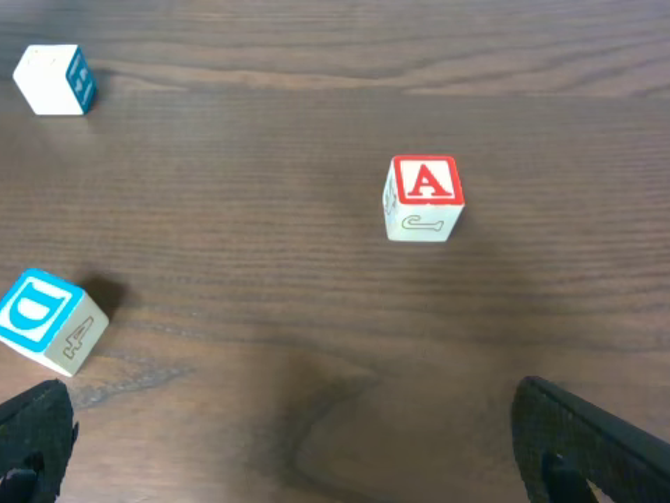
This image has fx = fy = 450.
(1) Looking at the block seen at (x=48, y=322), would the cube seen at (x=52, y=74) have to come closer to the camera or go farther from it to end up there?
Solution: Closer.
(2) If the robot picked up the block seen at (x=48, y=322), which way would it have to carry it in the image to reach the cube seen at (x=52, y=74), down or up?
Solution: Up.
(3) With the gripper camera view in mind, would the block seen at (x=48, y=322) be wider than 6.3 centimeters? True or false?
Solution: False.
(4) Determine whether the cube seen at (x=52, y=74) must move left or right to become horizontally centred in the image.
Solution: Right.
